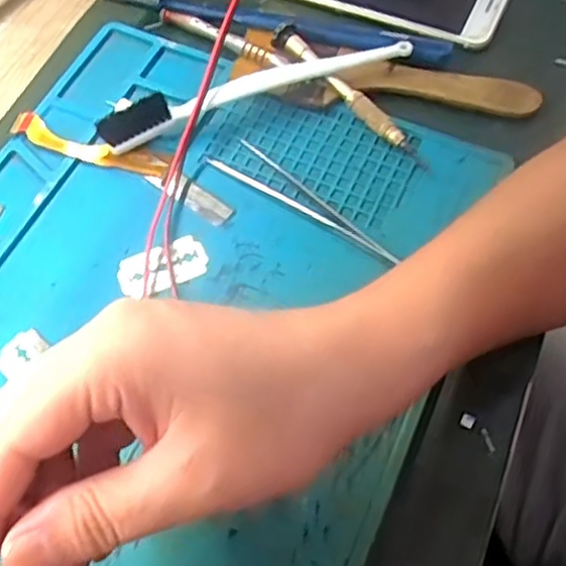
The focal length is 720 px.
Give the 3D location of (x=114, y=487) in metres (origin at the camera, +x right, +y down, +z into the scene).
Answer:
(-0.049, 0.059, 0.208)

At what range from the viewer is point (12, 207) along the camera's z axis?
0.358 meters

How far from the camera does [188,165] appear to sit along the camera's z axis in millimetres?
371

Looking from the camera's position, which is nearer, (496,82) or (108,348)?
(108,348)

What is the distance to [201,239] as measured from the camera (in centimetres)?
35.1

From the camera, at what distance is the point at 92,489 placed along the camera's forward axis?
20.9cm

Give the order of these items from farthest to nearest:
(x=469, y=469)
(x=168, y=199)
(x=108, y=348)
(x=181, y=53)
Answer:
1. (x=181, y=53)
2. (x=168, y=199)
3. (x=469, y=469)
4. (x=108, y=348)

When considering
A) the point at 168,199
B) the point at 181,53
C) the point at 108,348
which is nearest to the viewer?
the point at 108,348

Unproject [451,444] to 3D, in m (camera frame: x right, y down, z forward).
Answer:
(0.069, 0.066, 0.307)

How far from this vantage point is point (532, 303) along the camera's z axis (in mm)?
277

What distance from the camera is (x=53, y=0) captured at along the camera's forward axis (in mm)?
444

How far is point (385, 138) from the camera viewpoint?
0.373 m

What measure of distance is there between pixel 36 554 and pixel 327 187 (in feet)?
0.738

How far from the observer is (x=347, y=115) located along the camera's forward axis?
1.265ft

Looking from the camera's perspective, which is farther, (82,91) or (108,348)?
(82,91)

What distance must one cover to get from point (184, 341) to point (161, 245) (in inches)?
5.84

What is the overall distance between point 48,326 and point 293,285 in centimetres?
11.5

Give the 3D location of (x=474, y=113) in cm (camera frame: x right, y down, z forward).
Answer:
(10.3, -9.2, 39.2)

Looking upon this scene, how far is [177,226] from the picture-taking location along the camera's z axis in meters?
0.356

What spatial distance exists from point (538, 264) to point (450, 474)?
9.4 centimetres

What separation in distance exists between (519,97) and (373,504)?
22.5 centimetres

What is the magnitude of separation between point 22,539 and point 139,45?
0.296 meters
